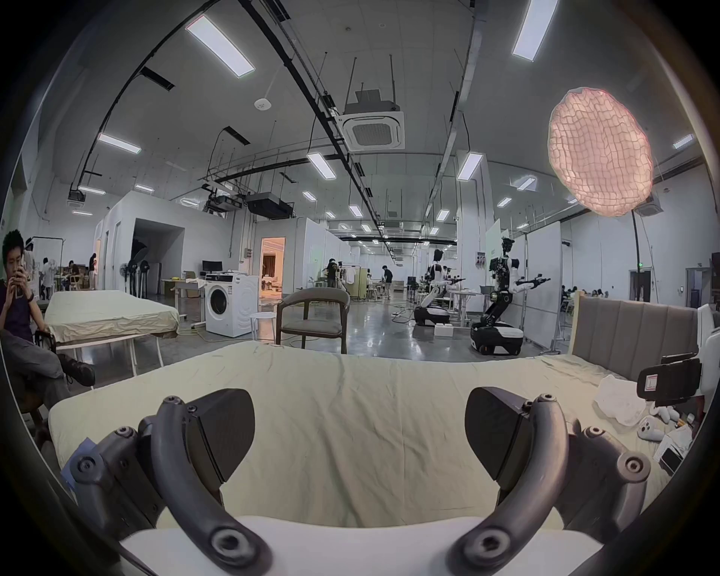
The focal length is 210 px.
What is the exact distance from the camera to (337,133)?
381.3 centimetres

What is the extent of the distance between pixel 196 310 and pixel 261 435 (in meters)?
4.983

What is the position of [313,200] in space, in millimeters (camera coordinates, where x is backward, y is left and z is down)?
(-8243, 1953, -3647)

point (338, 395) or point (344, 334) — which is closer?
point (338, 395)

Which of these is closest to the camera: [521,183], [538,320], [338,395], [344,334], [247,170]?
[338,395]

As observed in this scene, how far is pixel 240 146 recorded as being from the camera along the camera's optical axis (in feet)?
17.311

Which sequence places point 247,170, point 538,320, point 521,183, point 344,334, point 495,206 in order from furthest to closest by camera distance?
point 495,206, point 521,183, point 247,170, point 538,320, point 344,334

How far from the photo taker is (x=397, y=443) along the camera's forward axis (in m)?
0.411

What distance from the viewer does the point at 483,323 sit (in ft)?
8.128

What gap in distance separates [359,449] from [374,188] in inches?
338.49

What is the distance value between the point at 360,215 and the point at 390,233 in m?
1.478

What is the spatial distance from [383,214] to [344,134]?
611.9cm

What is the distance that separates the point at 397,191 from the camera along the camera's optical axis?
25.632ft

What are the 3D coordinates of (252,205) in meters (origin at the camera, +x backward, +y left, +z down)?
(-6.223, 3.618, -2.782)

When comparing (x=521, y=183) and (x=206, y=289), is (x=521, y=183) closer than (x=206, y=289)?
No

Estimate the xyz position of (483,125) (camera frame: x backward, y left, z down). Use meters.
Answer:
(-3.704, -3.105, -4.118)

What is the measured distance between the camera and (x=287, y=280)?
741.1cm

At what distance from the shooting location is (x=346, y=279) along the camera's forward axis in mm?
7785

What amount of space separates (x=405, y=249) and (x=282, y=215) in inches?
187.32

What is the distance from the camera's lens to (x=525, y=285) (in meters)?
2.137

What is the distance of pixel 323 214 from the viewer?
8.456 m

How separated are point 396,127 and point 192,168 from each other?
814.5 centimetres

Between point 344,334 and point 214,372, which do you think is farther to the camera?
point 344,334
